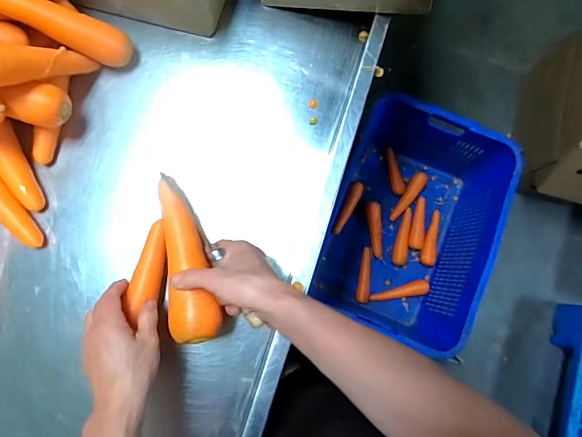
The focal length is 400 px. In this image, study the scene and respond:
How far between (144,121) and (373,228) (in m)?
0.896

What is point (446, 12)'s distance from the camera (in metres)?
1.572

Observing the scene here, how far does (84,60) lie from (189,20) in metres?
0.147

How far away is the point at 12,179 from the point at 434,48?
5.165ft

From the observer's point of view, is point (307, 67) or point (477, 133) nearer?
point (307, 67)

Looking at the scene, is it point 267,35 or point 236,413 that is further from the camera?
point 267,35

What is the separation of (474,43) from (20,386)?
5.693 feet

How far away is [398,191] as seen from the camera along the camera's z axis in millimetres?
1331

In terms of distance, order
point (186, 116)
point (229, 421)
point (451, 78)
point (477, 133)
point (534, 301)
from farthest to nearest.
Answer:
point (451, 78)
point (534, 301)
point (477, 133)
point (186, 116)
point (229, 421)

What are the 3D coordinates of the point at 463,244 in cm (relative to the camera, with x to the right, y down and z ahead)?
(53.0, 7.9, 122.6)

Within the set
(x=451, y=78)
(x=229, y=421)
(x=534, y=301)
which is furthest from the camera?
(x=451, y=78)

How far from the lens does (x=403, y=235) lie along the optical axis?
130.5 cm

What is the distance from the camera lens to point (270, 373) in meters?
0.475

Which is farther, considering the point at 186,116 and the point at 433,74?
the point at 433,74

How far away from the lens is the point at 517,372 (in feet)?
4.217

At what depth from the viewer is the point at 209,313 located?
446 mm

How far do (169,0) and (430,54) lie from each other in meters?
1.391

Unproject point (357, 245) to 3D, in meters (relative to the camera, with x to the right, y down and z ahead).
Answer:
(0.214, 0.084, 1.286)

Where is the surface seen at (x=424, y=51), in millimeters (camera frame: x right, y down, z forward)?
(552, -690, 1629)

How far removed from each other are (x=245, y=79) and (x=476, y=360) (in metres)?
1.220

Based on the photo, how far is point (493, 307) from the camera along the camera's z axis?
1342 mm

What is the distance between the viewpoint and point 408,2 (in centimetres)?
51.6

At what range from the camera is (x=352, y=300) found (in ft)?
4.165
